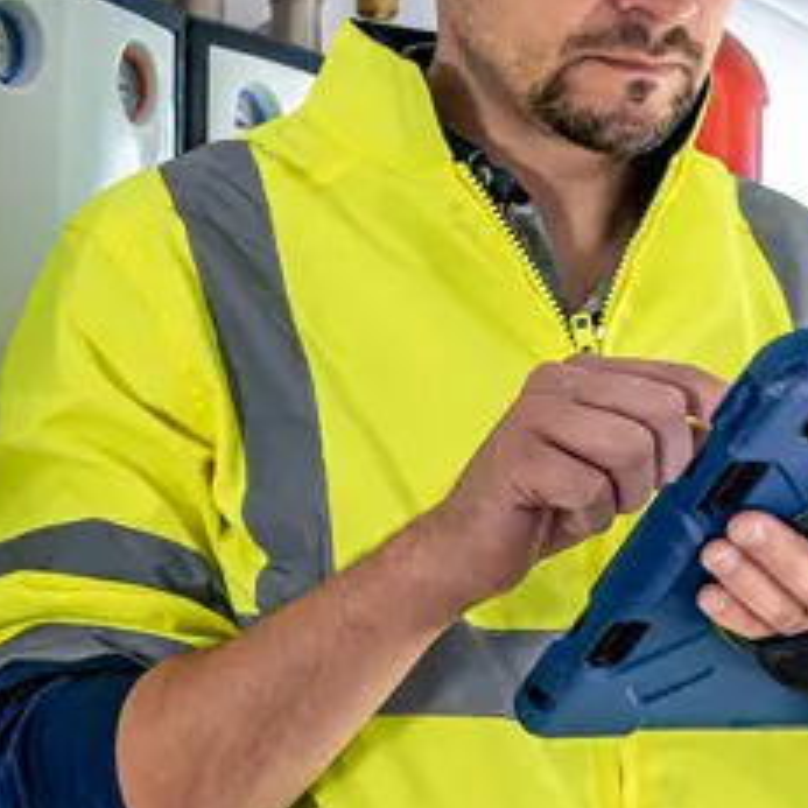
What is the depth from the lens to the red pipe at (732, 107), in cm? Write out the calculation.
Opposite edges: (742, 44), (728, 170)
Real span across the line of sight ≈ 11.8 cm
Span in the image = sqrt((742 - 728)^2 + (170 - 44)^2) = 127 px
Focal length ≈ 2370 px
Depth = focal length * real span / span in the image = 2370 * 11.8 / 127 = 220.2 cm
